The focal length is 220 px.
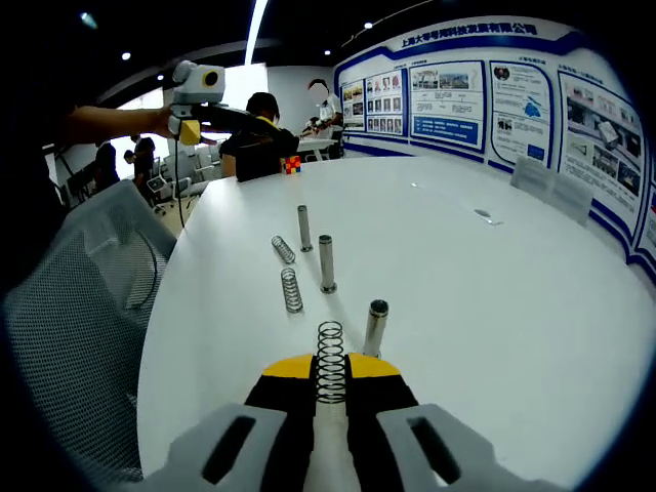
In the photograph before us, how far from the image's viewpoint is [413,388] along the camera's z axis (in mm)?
124

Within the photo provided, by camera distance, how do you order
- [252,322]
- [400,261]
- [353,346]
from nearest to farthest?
[353,346], [252,322], [400,261]

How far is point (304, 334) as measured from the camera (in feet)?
0.563

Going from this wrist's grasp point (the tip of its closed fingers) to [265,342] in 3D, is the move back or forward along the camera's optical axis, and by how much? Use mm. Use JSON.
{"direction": "forward", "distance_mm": 38}

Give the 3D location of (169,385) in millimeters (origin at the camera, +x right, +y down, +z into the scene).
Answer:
(-134, 109, 115)

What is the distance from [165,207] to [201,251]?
4178 mm

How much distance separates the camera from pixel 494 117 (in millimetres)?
1319

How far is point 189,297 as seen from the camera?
0.675ft

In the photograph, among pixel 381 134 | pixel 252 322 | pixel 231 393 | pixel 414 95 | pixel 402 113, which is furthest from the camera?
pixel 381 134

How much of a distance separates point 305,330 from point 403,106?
3.251 meters

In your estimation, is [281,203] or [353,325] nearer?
[353,325]

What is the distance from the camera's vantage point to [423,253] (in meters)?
0.265

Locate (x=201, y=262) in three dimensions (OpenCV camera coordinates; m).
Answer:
(-0.181, 0.013, 0.263)

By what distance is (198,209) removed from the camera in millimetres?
461

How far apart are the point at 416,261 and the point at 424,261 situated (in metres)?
0.011

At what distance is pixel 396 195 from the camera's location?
1.519ft

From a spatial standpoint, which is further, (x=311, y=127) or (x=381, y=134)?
(x=381, y=134)

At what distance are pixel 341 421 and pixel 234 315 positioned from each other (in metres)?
0.137

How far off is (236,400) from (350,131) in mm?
4619

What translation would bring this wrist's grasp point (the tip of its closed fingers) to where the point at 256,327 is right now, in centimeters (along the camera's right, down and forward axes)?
(-7.0, 0.4, 5.1)

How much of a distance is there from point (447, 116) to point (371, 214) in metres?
2.452

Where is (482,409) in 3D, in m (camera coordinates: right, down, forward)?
(0.109, 0.113, 0.097)

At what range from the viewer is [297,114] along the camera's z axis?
3975 millimetres

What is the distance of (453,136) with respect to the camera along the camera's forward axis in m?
1.906

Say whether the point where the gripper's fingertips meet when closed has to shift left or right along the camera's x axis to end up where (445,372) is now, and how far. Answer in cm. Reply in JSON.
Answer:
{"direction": "right", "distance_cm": 8.3}

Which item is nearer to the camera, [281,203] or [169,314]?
[169,314]

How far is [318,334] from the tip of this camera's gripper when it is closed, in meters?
0.047
